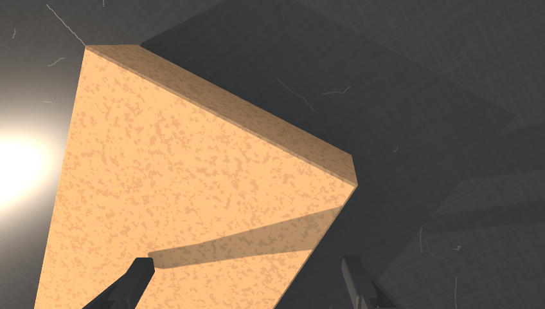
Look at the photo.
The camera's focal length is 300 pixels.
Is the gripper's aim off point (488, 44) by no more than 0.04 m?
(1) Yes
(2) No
(2)
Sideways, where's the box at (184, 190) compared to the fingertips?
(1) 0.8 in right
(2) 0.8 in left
(2)
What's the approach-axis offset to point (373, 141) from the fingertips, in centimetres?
1.3 cm.
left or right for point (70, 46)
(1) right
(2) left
(2)
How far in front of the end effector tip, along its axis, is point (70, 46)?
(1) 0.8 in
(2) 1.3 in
(2)
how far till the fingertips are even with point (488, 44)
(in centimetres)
0.6 cm.
